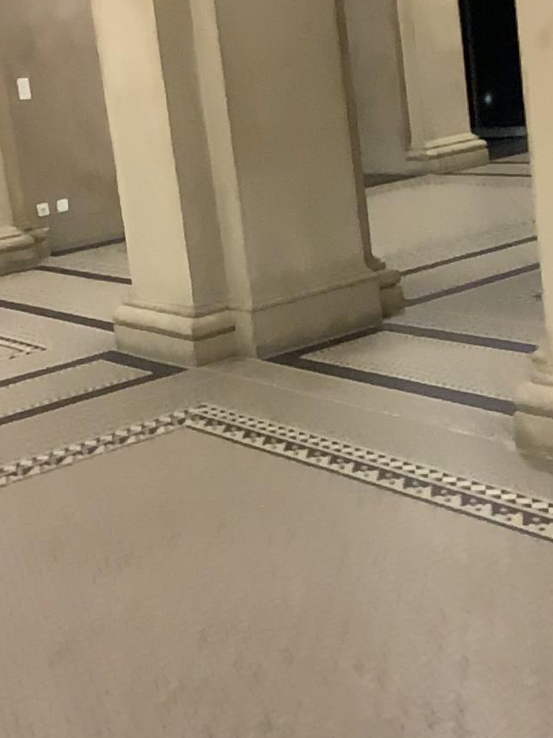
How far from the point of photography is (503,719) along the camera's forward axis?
9.07 ft

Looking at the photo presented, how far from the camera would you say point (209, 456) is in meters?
4.60

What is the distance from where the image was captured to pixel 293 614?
132 inches

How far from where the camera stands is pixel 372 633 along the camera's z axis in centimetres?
319

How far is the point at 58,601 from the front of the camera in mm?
3596

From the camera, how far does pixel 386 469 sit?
14.0 feet

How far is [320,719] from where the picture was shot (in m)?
2.85
